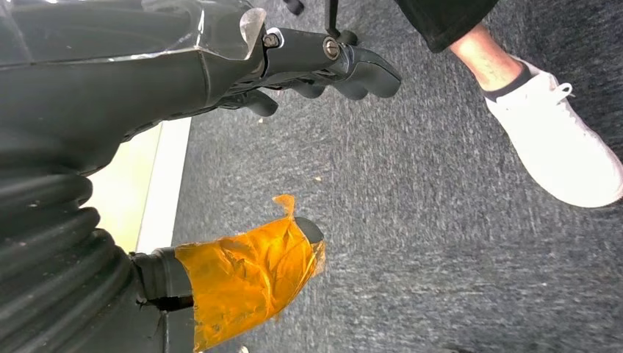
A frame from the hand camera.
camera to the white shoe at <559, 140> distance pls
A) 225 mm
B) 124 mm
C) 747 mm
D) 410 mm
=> D
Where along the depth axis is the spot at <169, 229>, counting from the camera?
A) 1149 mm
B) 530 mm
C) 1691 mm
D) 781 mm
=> A
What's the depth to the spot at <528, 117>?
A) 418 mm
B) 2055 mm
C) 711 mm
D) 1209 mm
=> A
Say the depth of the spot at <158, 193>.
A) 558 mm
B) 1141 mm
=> B
